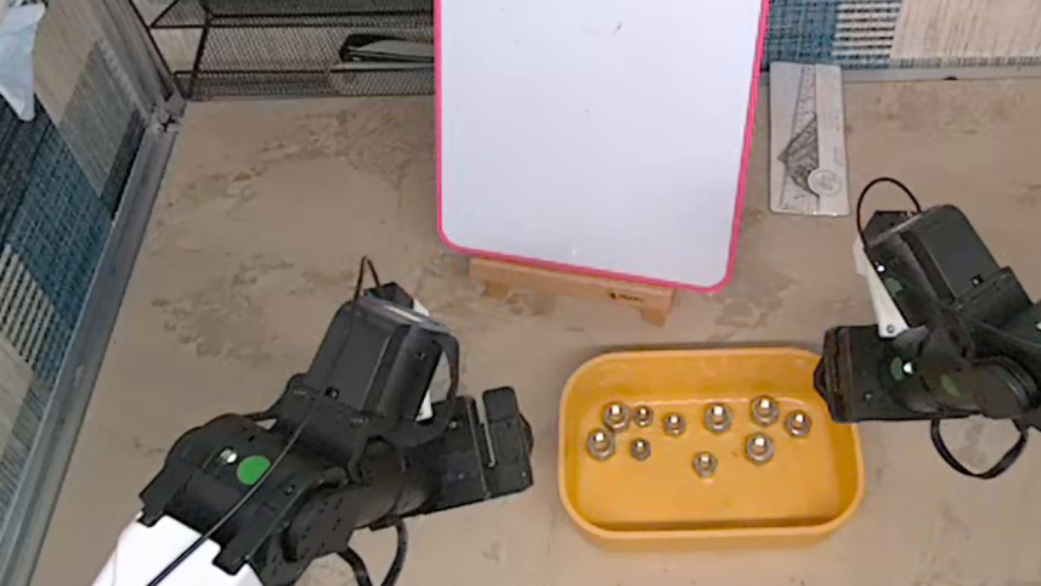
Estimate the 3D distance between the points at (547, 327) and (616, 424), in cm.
12.9
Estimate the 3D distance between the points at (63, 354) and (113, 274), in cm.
9.8
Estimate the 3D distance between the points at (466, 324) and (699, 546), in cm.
30.6
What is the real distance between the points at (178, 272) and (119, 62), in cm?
27.1
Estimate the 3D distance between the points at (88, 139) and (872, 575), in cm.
87.8
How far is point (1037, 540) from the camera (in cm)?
89.8
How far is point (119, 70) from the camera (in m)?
1.194
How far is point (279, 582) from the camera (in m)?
0.508
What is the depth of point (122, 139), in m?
1.204
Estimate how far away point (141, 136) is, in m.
1.248
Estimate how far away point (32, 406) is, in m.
1.011
